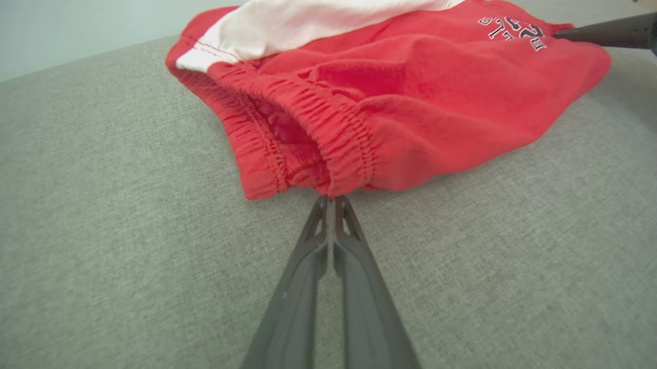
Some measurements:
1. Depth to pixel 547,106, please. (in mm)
About 138 mm from the camera.
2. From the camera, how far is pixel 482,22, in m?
Roughly 0.193 m from the viewpoint.
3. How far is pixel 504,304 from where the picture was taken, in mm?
102 mm, roughly.
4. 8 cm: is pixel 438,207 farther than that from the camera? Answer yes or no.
yes
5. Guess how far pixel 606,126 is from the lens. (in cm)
Roughly 16.0 cm from the viewpoint.
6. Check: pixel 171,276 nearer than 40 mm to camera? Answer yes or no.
no
